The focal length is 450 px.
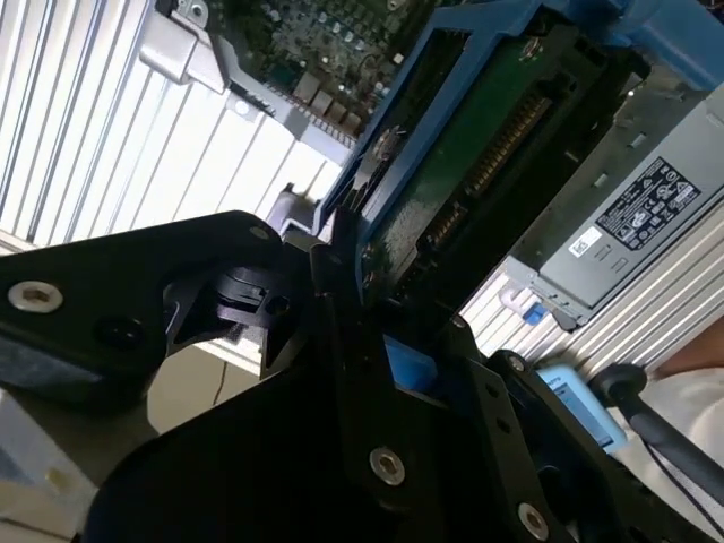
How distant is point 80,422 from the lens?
2.48 inches

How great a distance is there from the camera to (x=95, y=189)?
0.527 meters

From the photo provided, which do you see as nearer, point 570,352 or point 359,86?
point 359,86

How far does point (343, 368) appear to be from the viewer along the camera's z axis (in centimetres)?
8.1

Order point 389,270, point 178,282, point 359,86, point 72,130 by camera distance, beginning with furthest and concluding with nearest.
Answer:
point 72,130 > point 359,86 > point 389,270 > point 178,282

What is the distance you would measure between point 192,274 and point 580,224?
34.4 cm

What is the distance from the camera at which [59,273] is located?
0.238 feet

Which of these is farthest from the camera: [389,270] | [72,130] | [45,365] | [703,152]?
[72,130]

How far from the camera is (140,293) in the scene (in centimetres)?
7.7

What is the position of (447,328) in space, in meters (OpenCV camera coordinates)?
(0.024, 0.016, 0.123)

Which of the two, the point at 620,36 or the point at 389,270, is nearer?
the point at 620,36

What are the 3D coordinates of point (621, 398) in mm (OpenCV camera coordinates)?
(367, 181, 623)

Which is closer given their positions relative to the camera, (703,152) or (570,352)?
(703,152)

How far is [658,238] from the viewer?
1.182 ft

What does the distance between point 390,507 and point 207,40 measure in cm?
31.6

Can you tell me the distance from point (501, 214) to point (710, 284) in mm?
644

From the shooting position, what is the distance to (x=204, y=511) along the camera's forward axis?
56mm

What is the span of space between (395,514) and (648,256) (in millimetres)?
388

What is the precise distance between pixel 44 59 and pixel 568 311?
573 mm

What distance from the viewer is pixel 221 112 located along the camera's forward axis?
18.79 inches

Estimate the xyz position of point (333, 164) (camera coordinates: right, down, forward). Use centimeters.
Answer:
(-3.0, -11.7, 50.1)

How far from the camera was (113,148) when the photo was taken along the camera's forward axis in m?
0.501

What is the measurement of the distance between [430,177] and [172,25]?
0.256 meters
